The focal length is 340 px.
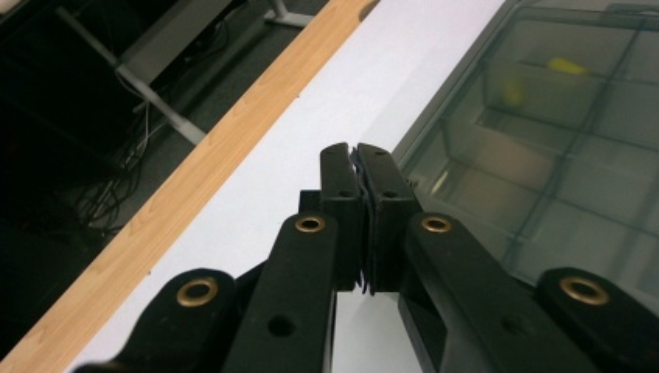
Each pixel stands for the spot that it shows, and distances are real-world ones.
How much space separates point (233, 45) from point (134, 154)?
2.589 feet

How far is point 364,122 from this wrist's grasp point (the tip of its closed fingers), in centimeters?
17.0

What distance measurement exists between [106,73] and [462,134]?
1.864m

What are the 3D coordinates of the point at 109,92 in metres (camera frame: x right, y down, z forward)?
(-1.069, -0.459, 1.628)

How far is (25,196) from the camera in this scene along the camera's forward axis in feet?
4.844

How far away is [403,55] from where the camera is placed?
296 millimetres

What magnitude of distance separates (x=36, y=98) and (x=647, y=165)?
1.898 metres

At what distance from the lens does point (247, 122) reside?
36.2 centimetres

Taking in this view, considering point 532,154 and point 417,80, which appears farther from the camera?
point 417,80

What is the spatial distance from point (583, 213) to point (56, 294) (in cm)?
150.6

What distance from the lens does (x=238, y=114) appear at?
37.6 cm

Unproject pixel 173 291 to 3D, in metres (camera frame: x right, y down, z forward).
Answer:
(-0.028, 0.019, 0.061)

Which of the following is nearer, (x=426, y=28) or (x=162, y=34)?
(x=426, y=28)

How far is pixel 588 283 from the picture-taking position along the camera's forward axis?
0.060 meters

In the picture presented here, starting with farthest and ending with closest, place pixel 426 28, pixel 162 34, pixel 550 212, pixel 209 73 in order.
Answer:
pixel 209 73 > pixel 162 34 > pixel 426 28 > pixel 550 212

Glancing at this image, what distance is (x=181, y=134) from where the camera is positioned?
160.2 cm

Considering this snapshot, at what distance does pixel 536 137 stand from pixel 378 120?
110mm

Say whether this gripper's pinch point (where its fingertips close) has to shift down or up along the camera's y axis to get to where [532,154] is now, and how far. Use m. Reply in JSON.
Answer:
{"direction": "up", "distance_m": 0.021}

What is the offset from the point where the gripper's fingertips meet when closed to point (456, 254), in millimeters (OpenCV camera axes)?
(15, 11, -45)

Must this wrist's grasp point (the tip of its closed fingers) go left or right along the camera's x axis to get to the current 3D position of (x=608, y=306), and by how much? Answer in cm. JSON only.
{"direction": "right", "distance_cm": 3.6}

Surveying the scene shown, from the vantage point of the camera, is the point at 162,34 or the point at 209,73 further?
the point at 209,73

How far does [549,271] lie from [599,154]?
170mm

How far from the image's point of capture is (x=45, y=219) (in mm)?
1364

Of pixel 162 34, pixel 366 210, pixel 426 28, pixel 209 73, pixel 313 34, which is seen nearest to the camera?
pixel 366 210

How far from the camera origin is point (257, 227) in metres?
0.258

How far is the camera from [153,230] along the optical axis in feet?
1.079

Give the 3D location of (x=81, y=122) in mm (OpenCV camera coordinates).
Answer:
(-1157, -303, 1561)
